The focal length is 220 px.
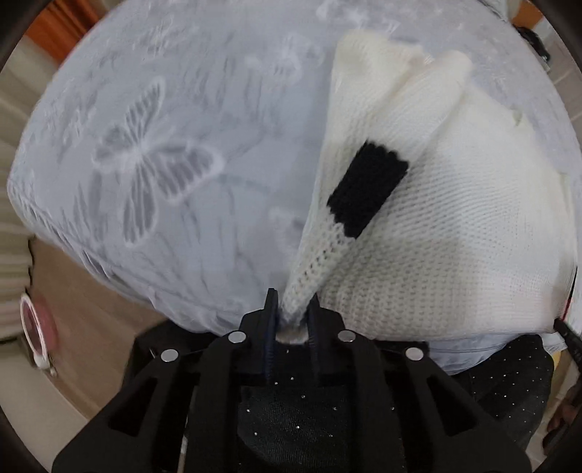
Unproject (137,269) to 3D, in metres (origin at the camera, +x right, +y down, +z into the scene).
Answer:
(-0.125, 0.027, 0.151)

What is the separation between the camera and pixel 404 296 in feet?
0.392

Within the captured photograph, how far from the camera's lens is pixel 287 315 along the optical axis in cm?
10.2

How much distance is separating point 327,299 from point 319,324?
36 millimetres

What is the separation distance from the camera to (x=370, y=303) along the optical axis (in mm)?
121

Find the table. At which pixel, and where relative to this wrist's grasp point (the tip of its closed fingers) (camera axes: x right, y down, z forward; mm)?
(152,108), offset (-130, -156, 27)

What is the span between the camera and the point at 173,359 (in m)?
0.063

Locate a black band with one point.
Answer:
(367,189)

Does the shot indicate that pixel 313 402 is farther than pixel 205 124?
No

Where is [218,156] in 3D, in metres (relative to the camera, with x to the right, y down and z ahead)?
(-0.054, -0.059, 0.154)

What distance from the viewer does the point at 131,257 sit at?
15.1 centimetres

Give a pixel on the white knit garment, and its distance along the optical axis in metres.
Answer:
(455, 225), 0.121 metres

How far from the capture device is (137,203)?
0.151 meters

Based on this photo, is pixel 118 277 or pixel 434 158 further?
pixel 118 277

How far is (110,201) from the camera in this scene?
151 millimetres

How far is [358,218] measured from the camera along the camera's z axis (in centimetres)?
9.9

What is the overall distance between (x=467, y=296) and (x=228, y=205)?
0.179m

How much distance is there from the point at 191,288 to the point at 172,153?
108mm

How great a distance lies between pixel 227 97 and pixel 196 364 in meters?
0.189

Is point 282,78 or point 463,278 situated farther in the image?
point 282,78

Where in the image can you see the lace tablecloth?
[218,225]
